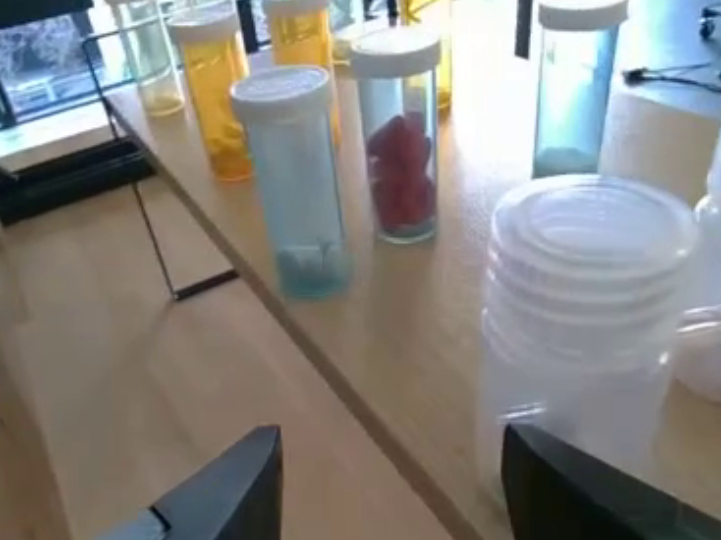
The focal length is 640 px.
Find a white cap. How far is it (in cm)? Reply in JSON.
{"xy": [397, 52], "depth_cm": 16.9}
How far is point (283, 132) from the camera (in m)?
0.162
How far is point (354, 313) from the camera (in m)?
0.186
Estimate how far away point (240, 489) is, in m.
0.078
